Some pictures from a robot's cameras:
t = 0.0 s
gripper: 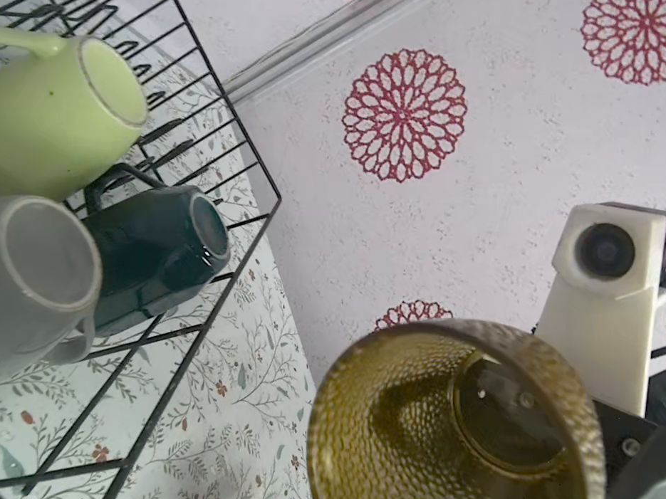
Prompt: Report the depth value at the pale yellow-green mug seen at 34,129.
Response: Roughly 287 mm

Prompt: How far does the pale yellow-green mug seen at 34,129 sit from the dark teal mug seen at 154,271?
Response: Roughly 103 mm

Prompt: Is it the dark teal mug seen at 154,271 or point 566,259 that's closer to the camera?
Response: Point 566,259

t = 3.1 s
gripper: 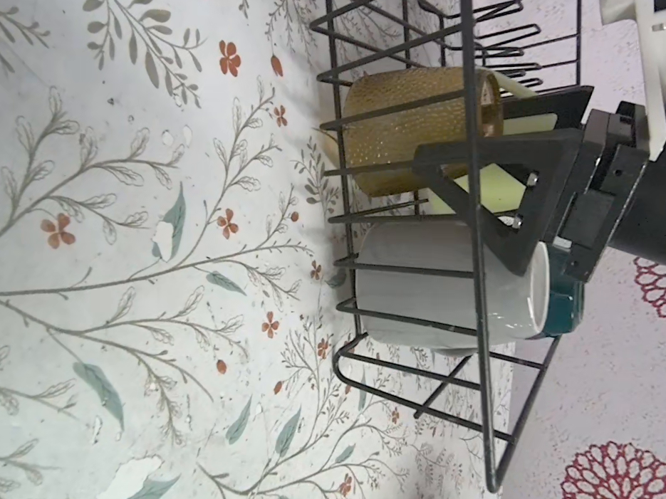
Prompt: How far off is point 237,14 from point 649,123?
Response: Roughly 209 mm

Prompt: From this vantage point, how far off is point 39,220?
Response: Roughly 170 mm

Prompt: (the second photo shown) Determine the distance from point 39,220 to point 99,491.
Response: Roughly 103 mm

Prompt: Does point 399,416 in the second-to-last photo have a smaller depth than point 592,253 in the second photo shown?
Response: Yes

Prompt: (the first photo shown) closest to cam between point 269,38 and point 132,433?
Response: Point 132,433

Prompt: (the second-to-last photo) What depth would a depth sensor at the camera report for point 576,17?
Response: Roughly 750 mm

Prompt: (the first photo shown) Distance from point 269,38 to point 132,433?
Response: Roughly 652 mm

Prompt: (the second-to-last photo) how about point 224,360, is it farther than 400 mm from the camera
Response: Yes

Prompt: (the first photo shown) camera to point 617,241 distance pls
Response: Roughly 197 mm

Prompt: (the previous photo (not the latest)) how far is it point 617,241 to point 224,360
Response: Roughly 440 mm

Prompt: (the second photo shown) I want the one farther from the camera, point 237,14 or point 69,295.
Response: Point 237,14

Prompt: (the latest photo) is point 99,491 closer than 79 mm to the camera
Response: No

